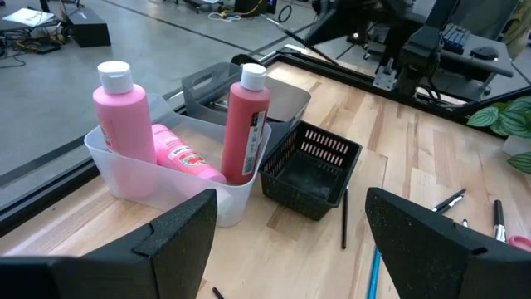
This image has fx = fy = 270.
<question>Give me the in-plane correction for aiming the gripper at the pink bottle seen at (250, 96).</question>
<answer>left by 1.2 inches, then up by 0.4 inches</answer>
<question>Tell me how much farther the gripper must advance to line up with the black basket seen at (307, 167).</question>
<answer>12.4 inches</answer>
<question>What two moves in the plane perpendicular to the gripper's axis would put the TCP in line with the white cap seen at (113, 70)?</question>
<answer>left by 6.1 inches, then up by 1.7 inches</answer>
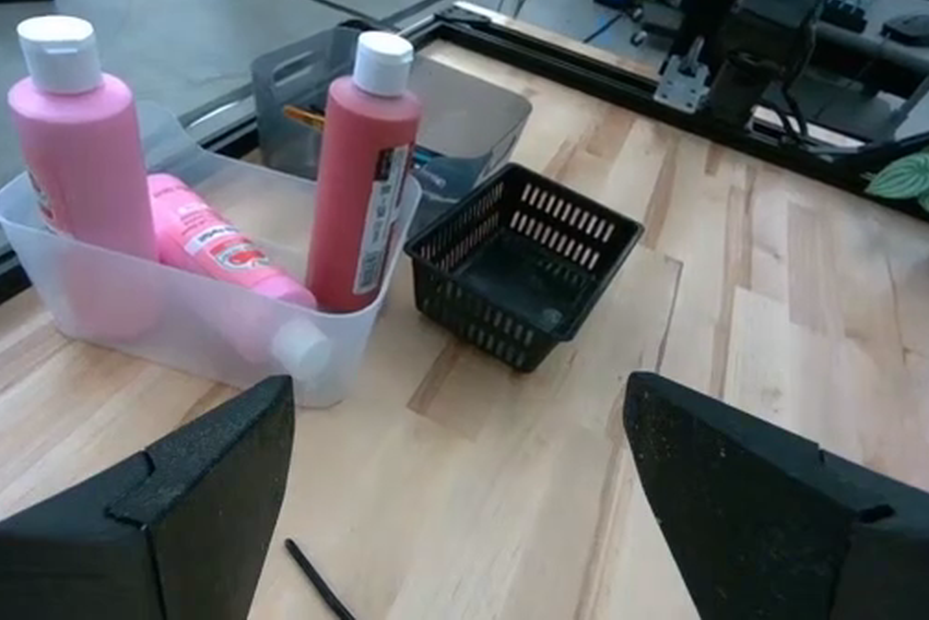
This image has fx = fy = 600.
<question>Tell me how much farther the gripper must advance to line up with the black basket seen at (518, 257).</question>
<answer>13.2 inches</answer>
